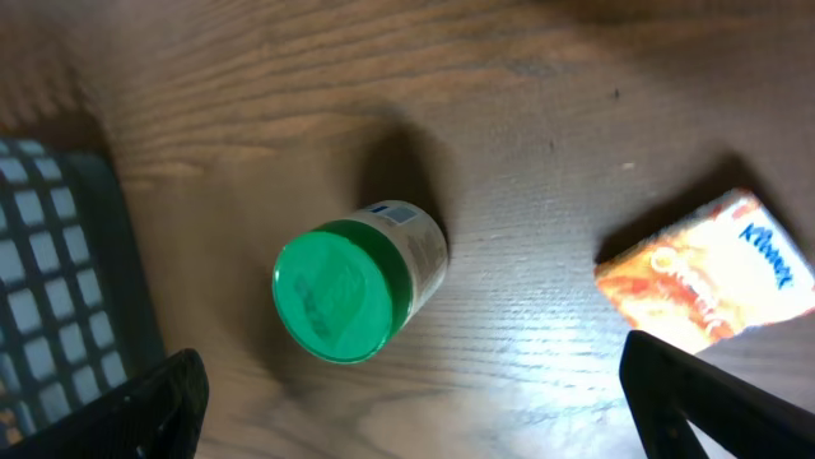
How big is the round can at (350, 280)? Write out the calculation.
Real size ≈ 9.7 cm
Edges: (293, 335), (424, 212)
Size in the image = √((424 − 293)² + (335 − 212)²) = 180 px
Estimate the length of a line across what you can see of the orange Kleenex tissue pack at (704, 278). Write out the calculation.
Real size ≈ 5.3 cm
Edges: (674, 225), (735, 333)
Size in the image = √((735 − 674)² + (333 − 225)²) = 124 px
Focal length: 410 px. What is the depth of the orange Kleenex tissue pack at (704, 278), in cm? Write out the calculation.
Distance = focal length × real size ÷ size in the image = 410 × 5.3 ÷ 124 = 17.5 cm
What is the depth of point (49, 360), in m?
0.288
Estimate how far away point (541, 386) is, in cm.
24.8
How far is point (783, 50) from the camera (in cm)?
17.2
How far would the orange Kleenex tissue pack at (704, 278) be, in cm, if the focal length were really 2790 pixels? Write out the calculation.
Distance = focal length × real size ÷ size in the image = 2790 × 5.3 ÷ 124 = 119.2 cm
